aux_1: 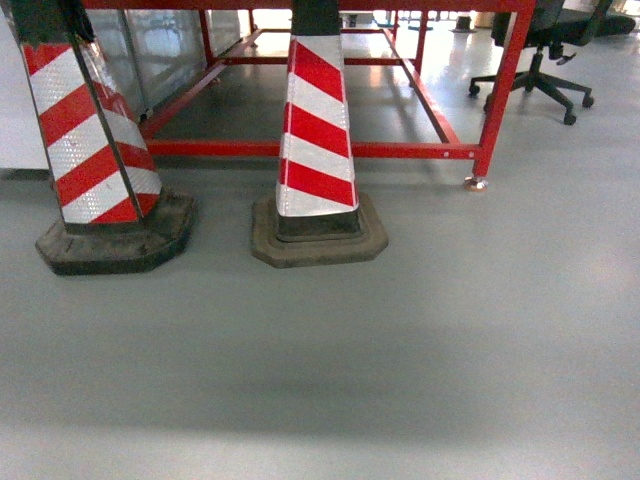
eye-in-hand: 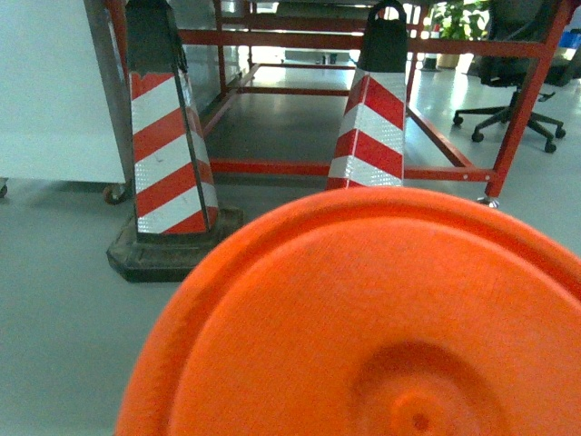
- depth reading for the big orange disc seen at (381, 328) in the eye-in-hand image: 9.4 cm
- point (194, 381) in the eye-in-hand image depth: 9.6 cm
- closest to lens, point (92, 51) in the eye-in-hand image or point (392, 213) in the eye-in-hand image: Point (392, 213) in the eye-in-hand image
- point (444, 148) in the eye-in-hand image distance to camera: 159.6 cm
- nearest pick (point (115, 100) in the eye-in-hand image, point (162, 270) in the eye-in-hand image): Point (162, 270) in the eye-in-hand image
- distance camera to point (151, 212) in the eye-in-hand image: 95.0 cm
